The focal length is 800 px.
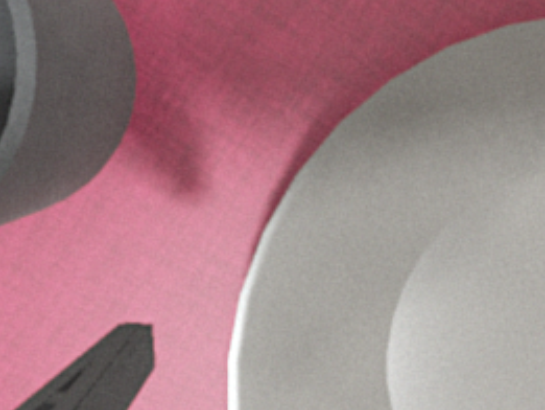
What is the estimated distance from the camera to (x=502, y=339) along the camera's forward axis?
21.2cm

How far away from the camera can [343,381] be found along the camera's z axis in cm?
21.0

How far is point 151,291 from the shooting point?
21.9 centimetres

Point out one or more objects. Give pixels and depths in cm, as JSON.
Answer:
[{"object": "plate", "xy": [543, 277], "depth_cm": 21.0}]

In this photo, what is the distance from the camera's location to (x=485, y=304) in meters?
0.211

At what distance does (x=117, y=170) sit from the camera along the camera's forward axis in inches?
8.49

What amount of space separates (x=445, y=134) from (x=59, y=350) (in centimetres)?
11.4

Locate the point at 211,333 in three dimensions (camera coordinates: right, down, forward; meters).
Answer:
(-0.015, 0.034, 0.220)

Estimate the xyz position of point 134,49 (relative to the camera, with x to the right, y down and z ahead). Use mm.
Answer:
(-35, -40, 212)

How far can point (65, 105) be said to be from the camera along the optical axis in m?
0.156

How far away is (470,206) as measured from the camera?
0.684 ft

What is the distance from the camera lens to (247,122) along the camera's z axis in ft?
0.698
